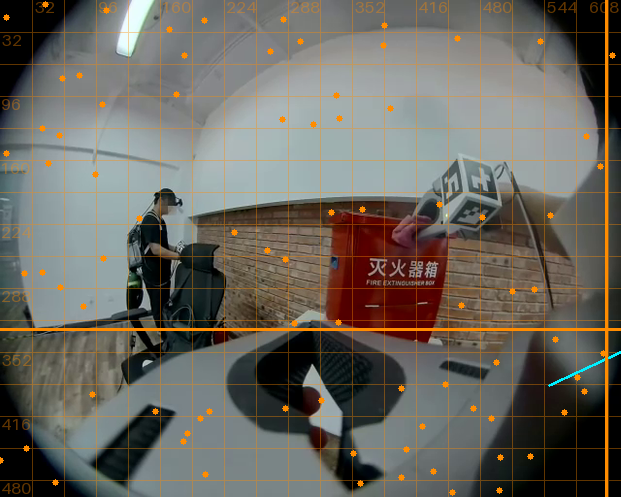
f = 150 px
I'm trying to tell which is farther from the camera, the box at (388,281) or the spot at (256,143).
The spot at (256,143).
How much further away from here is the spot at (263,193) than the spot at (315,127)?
Approx. 0.219 meters.
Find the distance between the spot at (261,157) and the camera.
Approx. 0.982 meters.
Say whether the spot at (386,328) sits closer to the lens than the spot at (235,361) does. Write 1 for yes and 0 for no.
0
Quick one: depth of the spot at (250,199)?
Approx. 1.036 meters.
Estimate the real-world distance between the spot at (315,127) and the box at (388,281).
Approx. 0.940 meters.
